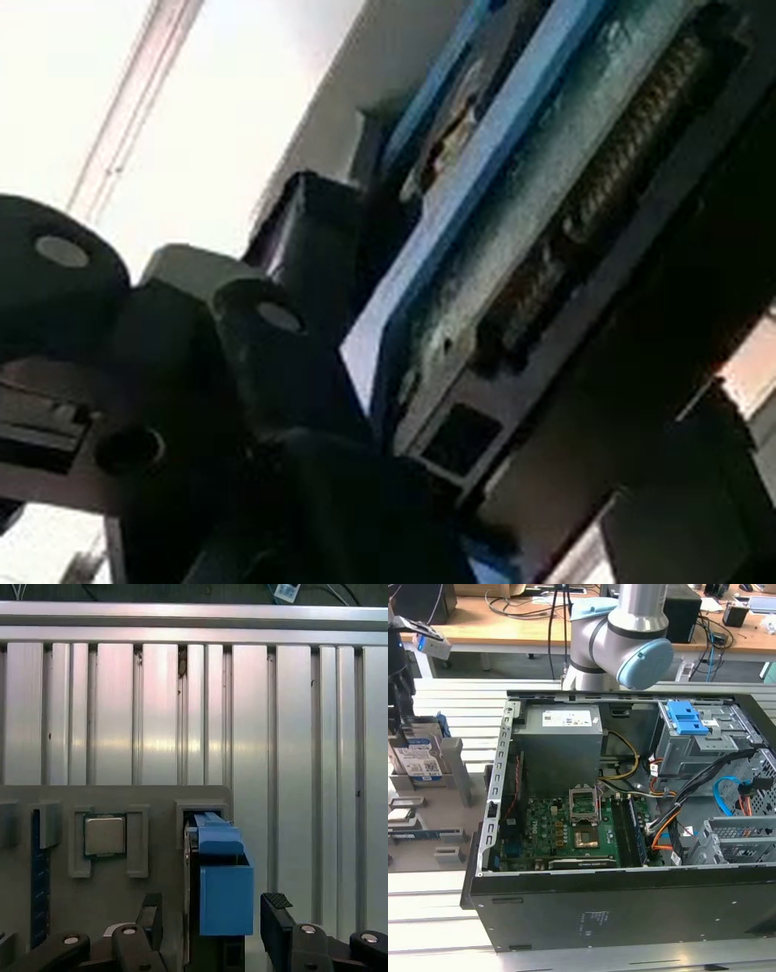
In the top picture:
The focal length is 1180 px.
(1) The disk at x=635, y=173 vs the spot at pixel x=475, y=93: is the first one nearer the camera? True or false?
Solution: true
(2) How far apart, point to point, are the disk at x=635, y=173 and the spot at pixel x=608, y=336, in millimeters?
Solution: 16 mm
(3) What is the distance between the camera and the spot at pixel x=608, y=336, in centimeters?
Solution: 11.5 cm
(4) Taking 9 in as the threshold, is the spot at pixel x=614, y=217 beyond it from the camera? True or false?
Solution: false
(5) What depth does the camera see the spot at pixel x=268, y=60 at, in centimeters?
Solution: 26.5 cm
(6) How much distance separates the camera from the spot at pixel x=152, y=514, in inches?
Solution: 4.1 in
